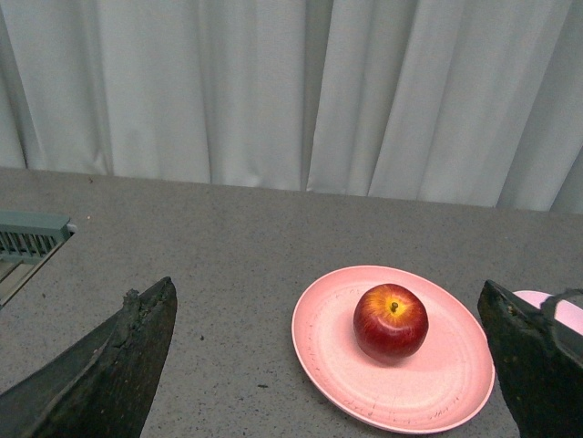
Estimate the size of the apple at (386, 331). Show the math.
True size ≈ 8.3 cm
Edge pixels: (373, 358), (407, 289)
Apparent size = sqrt((407 - 373)^2 + (358 - 289)^2) = 77 px
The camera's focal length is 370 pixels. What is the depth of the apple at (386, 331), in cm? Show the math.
Distance = focal length * true size / apparent size = 370 * 8.3 / 77 = 39.9 cm
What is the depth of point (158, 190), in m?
0.725
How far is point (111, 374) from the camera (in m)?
0.069
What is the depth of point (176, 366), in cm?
39.8
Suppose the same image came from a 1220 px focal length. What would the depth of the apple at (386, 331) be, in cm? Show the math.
Distance = focal length * true size / apparent size = 1220 * 8.3 / 77 = 131.5 cm
